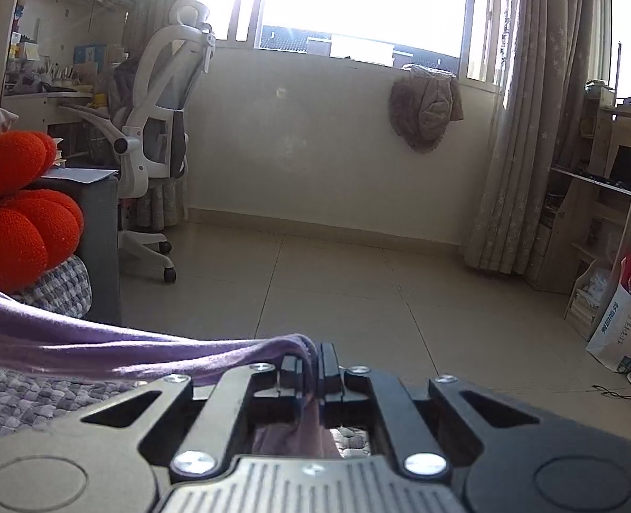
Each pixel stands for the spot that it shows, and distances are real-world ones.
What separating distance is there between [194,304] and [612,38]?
9.293 ft

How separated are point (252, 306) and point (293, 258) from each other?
552 mm

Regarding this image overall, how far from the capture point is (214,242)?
2007 mm

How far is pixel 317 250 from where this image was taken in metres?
2.107

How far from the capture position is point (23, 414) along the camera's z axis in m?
0.295

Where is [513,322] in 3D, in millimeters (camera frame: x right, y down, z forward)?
(881, 294, 1573)

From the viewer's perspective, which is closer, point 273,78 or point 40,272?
point 40,272

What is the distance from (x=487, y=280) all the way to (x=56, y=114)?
2.180 m

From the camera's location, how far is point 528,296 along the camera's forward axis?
1.880 metres

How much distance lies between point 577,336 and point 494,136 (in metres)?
1.140

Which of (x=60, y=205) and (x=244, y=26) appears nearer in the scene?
(x=60, y=205)

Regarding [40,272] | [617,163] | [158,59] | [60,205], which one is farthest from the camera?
[617,163]

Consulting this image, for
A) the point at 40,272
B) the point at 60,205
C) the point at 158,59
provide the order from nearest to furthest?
1. the point at 40,272
2. the point at 60,205
3. the point at 158,59

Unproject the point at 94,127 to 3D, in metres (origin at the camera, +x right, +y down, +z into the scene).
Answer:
(-0.798, -0.467, 1.201)

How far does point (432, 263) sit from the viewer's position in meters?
2.158

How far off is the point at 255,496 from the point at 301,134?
2.215 meters

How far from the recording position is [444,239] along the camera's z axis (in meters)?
2.300

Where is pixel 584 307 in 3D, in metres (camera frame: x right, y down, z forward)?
(1.271, 0.240, 1.528)

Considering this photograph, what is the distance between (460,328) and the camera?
1.473 metres

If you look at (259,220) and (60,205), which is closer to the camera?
(60,205)

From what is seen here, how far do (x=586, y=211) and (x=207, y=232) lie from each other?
2169 mm

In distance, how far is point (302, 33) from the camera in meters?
1.991

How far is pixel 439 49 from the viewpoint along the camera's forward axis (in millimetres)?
1979
